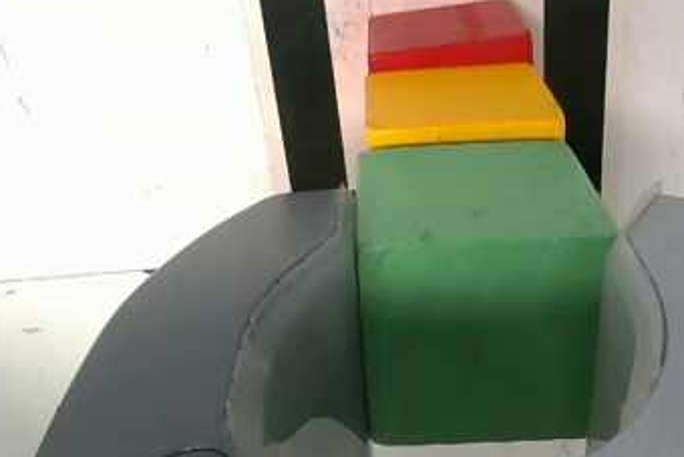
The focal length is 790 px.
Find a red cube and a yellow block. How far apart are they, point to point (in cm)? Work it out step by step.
Red cube: at (477, 33), depth ≈ 19.4 cm
Yellow block: at (483, 103), depth ≈ 16.3 cm
Gap in the image plane ≈ 2.4 cm
Depth gap = 19.4 - 16.3 = 3.1 cm
Distance = √(gap in the image plane² + depth gap²) = √(2.4² + 3.1²) = 3.9 cm
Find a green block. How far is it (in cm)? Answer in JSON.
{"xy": [518, 329], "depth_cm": 11.4}
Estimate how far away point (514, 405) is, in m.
0.120
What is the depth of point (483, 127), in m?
0.152
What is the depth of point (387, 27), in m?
0.212
